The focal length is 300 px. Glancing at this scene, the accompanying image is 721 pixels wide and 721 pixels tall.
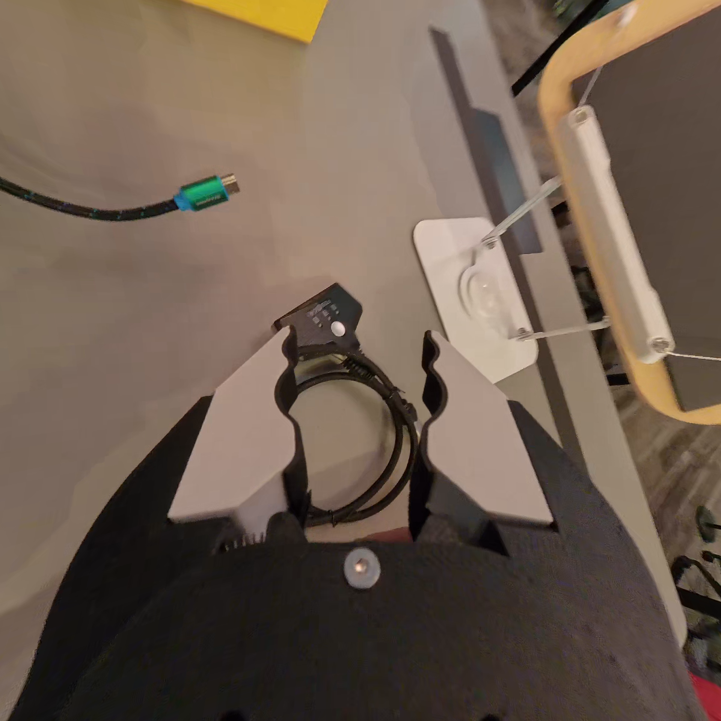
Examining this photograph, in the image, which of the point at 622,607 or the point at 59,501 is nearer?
the point at 622,607

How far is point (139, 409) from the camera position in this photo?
0.712 ft

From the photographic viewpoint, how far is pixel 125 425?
212 mm

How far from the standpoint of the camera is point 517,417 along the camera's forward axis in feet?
0.280

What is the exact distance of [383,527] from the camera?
289 millimetres

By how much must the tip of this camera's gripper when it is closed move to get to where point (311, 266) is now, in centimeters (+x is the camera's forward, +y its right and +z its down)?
(15.1, -4.9, -8.0)

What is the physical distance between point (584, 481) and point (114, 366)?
0.884ft

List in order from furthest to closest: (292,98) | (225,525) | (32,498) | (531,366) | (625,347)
(531,366) > (292,98) > (625,347) > (32,498) > (225,525)

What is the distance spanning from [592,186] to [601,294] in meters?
0.087

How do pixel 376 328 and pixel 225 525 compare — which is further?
pixel 376 328

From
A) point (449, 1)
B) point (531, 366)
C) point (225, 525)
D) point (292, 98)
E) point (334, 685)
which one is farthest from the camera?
point (449, 1)

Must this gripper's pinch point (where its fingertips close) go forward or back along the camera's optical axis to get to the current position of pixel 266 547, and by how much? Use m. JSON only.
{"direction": "back", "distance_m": 0.101}

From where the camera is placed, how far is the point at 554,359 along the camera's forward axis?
47.5 cm

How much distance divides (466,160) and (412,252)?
0.215m

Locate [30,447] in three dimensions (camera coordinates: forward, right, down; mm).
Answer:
(188, -205, 54)

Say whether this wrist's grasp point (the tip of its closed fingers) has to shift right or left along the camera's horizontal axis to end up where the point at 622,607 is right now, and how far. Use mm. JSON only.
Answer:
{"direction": "right", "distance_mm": 42}

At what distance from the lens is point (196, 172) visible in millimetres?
266

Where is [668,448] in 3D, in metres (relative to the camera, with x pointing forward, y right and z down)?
(2.167, 2.207, 0.628)

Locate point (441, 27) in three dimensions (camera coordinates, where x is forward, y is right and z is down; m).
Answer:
(0.492, 0.132, -0.543)

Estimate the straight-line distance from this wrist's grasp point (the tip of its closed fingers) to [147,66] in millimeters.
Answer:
322

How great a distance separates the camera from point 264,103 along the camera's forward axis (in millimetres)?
311

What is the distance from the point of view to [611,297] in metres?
0.255

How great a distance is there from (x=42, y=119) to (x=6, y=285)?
5.09 inches

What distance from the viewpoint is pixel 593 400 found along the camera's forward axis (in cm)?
50.5

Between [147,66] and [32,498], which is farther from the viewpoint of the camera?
[147,66]

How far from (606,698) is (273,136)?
0.402m

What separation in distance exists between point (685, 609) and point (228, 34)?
127.37 inches
